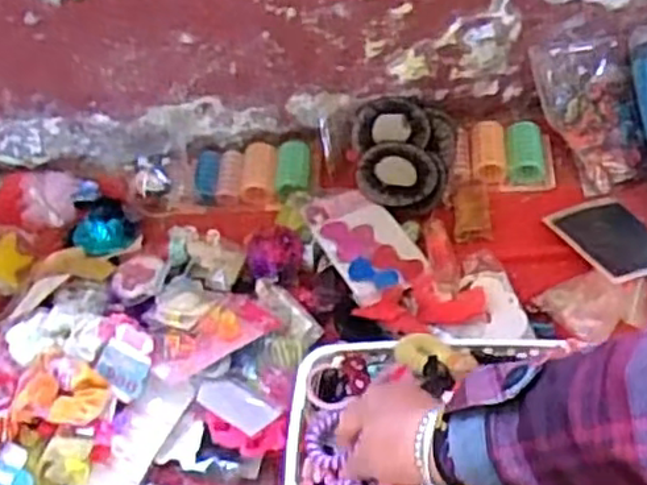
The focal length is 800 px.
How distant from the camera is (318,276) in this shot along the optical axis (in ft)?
2.831

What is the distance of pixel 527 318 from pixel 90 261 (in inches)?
18.57

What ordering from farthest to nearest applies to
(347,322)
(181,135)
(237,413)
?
1. (181,135)
2. (347,322)
3. (237,413)

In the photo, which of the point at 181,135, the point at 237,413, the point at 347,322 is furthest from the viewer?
the point at 181,135

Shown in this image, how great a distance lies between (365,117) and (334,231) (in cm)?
20.1

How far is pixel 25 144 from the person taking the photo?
39.79 inches

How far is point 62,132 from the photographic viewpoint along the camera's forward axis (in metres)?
0.997

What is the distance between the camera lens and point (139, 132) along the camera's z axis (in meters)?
1.001

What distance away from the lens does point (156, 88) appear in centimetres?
95.7

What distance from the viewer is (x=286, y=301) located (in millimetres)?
833

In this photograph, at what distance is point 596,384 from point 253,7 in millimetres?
627

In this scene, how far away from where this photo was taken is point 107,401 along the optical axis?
0.731 meters

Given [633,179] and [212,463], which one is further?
[633,179]

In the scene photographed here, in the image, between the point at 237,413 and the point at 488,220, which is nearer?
the point at 237,413

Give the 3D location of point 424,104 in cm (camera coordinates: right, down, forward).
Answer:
(12.8, -17.3, 101.2)

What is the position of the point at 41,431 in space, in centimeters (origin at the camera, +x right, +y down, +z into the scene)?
(-25.7, 17.2, 73.3)

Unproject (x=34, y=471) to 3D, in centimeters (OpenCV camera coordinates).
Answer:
(-25.4, 20.1, 70.9)

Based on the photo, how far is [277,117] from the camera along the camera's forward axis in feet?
3.326

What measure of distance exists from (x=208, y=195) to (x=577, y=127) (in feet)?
1.487

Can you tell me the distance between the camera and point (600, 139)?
96.6 cm

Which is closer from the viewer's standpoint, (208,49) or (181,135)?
(208,49)

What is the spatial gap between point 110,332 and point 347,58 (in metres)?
0.423

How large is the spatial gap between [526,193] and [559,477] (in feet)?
1.940
